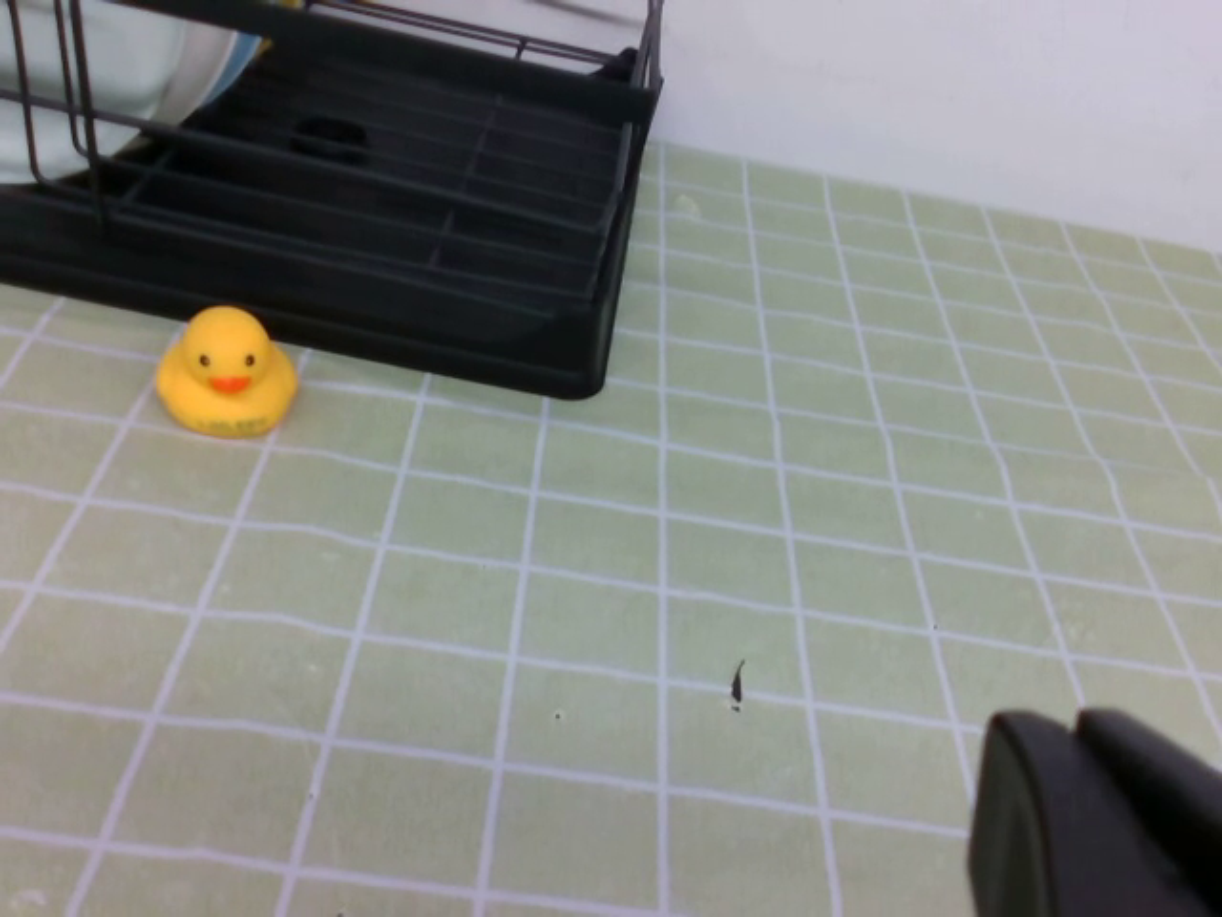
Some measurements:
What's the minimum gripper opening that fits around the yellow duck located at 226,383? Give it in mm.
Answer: Around 43 millimeters, I'd say.
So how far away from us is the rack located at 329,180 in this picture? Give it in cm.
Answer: I'd estimate 51.6 centimeters.
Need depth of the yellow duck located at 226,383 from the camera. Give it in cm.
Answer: It's 40.3 centimeters away.
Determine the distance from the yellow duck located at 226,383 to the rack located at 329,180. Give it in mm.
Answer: They're about 151 millimeters apart.
